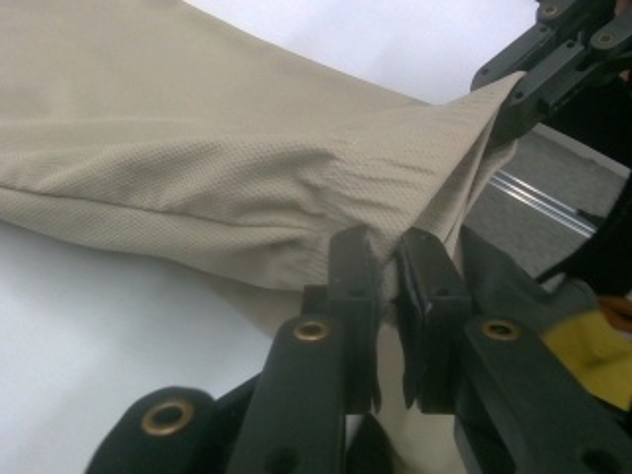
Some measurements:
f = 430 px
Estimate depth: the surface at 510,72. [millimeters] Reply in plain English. Roughly 173 mm from the viewpoint.
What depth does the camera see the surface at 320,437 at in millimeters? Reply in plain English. Its depth is about 48 mm.
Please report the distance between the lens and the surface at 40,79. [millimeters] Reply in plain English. I'd say 215 mm.
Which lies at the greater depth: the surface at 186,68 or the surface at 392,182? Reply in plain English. It's the surface at 186,68.
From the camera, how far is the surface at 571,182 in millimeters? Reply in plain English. Its depth is about 1324 mm.
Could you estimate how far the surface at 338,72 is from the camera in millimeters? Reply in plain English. The camera is 269 mm from the surface at 338,72.
